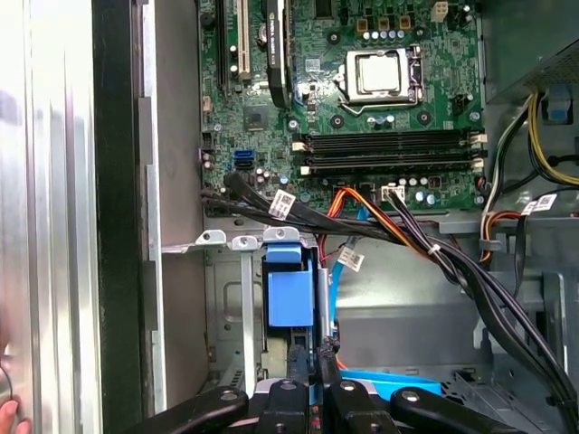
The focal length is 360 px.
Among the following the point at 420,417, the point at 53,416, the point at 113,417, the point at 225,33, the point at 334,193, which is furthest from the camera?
the point at 53,416

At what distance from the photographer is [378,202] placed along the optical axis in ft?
0.982

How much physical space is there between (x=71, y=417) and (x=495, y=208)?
17.18 inches

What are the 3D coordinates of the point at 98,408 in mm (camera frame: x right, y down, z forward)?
(-181, 177, 335)

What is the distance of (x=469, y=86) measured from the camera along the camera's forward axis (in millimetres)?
308

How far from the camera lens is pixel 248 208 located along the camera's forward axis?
0.257m

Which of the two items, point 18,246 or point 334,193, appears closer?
point 334,193

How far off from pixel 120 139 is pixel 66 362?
28.3 centimetres

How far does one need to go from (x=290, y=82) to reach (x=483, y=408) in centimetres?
27.8

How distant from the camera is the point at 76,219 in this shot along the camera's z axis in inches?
13.29

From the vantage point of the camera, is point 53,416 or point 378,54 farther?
point 53,416

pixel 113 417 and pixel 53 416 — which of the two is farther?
pixel 53 416

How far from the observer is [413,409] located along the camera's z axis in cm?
10.1

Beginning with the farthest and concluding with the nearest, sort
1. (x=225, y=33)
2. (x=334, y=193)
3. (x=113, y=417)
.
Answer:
(x=225, y=33) → (x=334, y=193) → (x=113, y=417)

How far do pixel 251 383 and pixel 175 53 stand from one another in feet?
0.730

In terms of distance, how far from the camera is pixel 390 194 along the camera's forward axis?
280mm

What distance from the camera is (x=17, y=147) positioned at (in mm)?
341

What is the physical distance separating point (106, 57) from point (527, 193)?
1.089 feet

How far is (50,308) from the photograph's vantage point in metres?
0.337

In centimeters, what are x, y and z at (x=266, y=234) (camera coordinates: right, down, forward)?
(-1.1, 0.6, 17.2)

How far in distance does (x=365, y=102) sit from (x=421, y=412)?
0.262 metres

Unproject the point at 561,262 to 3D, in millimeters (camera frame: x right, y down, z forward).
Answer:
(166, 25, 216)

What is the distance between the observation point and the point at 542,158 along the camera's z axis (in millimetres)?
273
